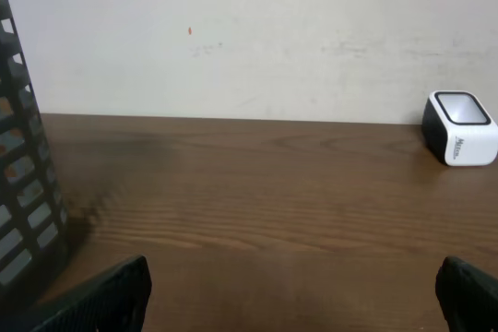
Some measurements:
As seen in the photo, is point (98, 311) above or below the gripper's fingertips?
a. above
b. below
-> b. below
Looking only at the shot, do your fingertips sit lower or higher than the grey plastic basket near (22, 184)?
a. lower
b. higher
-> a. lower
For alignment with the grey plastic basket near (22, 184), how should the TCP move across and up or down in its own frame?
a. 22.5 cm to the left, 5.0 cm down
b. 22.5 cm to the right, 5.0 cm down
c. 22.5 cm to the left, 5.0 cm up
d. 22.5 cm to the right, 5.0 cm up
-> a. 22.5 cm to the left, 5.0 cm down
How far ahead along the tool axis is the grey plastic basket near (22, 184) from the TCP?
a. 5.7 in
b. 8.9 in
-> a. 5.7 in
